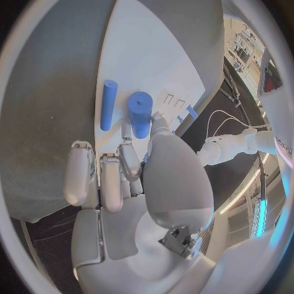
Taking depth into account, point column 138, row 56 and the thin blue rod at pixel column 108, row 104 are 5.3 cm apart.
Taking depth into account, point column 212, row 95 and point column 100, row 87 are 73.2 cm apart.
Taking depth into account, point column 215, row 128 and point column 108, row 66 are 85.3 cm apart.
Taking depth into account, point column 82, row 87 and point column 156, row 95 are 11.2 cm apart.
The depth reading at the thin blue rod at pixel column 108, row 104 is 7.7 cm.
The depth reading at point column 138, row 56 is 6.9 cm.
